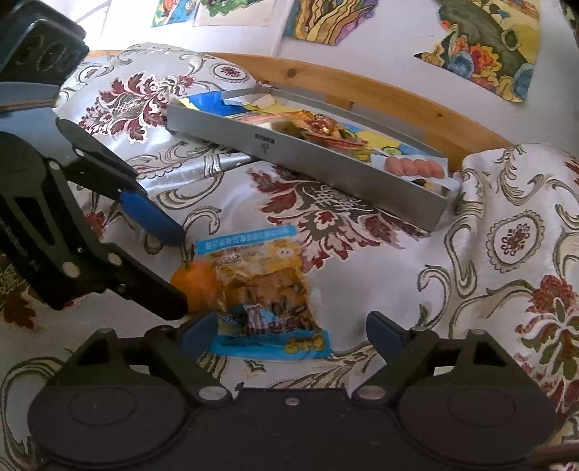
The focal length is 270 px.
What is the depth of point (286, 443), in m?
0.040
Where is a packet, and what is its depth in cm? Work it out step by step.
Pixel: (266, 301)
Edge pixels: (217, 304), (317, 289)
Apparent span = sqrt((317 - 217)^2 + (304 - 289)^2) = 101 px
True span: about 6.4 cm
Depth = focal length * true span / apparent span = 270 * 6.4 / 101 = 17.1 cm
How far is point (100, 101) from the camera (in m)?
0.284
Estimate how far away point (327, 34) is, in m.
0.434
